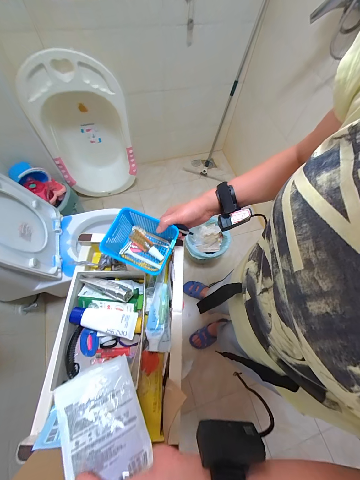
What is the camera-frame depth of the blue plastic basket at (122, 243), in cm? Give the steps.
Edge pixels: (110, 227), (171, 253)
Actual size across the line of sight ≈ 15.5 cm
Size in pixels = √((171 − 110)² + (253 − 227)²) = 66 px
Focal length ≈ 190 px
Distance from the camera = focal length × actual size ÷ size in pixels = 190 × 15.5 ÷ 66 = 44.6 cm
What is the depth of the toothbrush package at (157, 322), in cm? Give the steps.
Edge pixels: (157, 282), (157, 352)
Actual size across the line of sight ≈ 17.2 cm
Size in pixels = 352 − 282 = 70 px
Distance from the camera = focal length × actual size ÷ size in pixels = 190 × 17.2 ÷ 70 = 46.7 cm
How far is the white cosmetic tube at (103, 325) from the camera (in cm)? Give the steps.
Edge pixels: (70, 312), (135, 326)
Actual size across the line of sight ≈ 15.8 cm
Size in pixels = √((135 − 70)² + (326 − 312)²) = 66 px
Distance from the camera = focal length × actual size ÷ size in pixels = 190 × 15.8 ÷ 66 = 45.5 cm
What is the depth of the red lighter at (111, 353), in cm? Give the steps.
Edge pixels: (95, 354), (130, 352)
Actual size across the line of sight ≈ 8.4 cm
Size in pixels = √((130 − 95)² + (354 − 352)²) = 35 px
Distance from the camera = focal length × actual size ÷ size in pixels = 190 × 8.4 ÷ 35 = 45.6 cm
